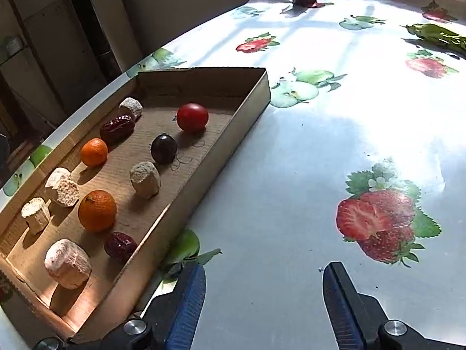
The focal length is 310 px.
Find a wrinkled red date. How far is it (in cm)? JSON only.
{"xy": [118, 127], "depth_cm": 31.4}
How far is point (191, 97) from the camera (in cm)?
35.6
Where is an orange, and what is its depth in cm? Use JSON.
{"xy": [97, 212], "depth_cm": 21.5}
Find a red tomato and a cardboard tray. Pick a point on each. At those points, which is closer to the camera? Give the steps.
Red tomato: at (191, 118), depth ≈ 28.4 cm
Cardboard tray: at (235, 95), depth ≈ 33.1 cm
Compare the depths: 28.4 < 33.1
Closer to the camera: red tomato
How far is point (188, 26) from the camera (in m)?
1.606
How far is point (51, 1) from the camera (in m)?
1.291
